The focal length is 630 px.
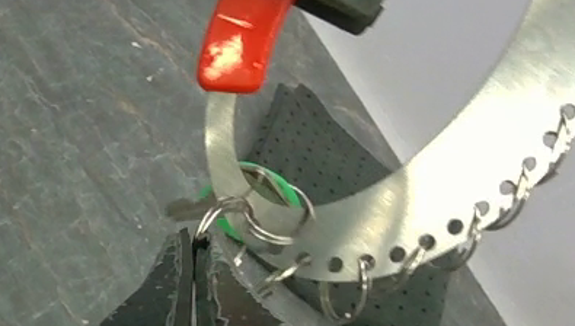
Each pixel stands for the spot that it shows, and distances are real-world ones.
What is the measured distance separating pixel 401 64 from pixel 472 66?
0.096 m

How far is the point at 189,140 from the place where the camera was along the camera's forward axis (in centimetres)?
61.8

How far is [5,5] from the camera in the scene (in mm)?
577

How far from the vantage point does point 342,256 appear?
16.0 centimetres

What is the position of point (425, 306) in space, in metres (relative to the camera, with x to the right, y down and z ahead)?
(0.125, 0.133, 0.600)

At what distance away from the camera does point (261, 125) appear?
701 mm

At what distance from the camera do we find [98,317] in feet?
1.464

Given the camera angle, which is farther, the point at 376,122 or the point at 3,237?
the point at 376,122

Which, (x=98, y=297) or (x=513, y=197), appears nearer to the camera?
(x=513, y=197)

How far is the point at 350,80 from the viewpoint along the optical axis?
89.8 centimetres

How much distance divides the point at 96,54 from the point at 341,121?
1.067ft

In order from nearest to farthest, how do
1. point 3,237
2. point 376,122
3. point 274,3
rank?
point 274,3, point 3,237, point 376,122

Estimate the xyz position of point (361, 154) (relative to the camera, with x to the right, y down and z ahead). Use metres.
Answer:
(0.084, -0.009, 0.757)

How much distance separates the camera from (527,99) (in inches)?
6.46

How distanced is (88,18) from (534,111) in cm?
56.0

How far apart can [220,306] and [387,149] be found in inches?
29.34

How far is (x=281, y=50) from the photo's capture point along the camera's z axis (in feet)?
2.703

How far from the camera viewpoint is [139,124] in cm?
58.9

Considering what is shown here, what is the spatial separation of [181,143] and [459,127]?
469 mm

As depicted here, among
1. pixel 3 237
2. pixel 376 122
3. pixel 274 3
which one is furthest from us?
pixel 376 122

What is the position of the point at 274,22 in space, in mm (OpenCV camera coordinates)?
(-4, -35, 156)

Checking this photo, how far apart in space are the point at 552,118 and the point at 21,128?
1.458 feet
